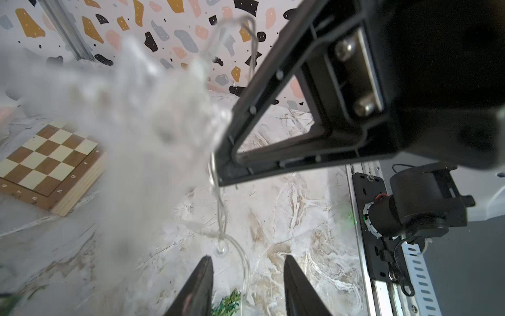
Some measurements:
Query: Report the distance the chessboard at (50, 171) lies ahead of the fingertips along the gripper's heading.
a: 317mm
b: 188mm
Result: b: 188mm
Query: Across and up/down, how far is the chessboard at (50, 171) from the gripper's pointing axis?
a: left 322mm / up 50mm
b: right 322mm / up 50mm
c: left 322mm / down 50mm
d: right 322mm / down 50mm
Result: c: left 322mm / down 50mm
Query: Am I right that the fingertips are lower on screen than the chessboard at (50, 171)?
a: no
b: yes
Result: b: yes
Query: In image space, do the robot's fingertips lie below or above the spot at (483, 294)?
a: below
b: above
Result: b: above
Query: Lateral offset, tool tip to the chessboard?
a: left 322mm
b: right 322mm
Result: a: left 322mm
